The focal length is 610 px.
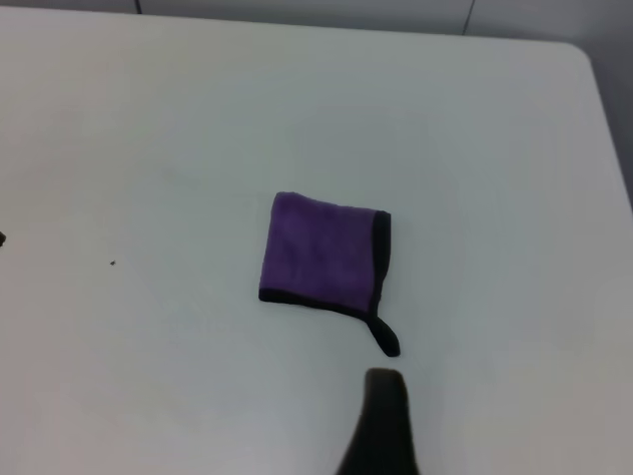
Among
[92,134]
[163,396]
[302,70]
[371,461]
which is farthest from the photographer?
[302,70]

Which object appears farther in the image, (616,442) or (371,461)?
(616,442)

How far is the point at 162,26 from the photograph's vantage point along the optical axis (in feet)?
2.427

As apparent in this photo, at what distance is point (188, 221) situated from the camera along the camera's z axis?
59.9 centimetres

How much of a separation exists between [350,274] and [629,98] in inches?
20.49

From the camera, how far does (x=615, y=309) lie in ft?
1.883

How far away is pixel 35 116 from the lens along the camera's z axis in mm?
658

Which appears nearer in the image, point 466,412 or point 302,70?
point 466,412

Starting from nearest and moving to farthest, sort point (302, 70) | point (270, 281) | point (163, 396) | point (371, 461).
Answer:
point (371, 461)
point (163, 396)
point (270, 281)
point (302, 70)

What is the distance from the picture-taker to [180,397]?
0.510m

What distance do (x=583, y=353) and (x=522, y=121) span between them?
27.3 cm

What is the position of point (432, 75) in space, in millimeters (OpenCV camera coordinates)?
(136, -190, 723)

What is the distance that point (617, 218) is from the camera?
62.7 cm

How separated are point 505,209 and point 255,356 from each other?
0.295 meters

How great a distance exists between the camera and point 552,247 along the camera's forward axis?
1.988ft

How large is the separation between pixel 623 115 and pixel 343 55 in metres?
0.411

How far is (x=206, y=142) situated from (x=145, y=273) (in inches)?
6.47

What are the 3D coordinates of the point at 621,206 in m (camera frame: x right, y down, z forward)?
(0.313, -0.031, 0.635)

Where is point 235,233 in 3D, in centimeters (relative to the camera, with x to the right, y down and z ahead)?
(-7.9, -0.3, 59.5)

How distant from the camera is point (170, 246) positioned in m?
0.584

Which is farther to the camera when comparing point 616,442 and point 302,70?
point 302,70

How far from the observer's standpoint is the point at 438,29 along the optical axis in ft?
2.609

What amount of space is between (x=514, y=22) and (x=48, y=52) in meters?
0.563
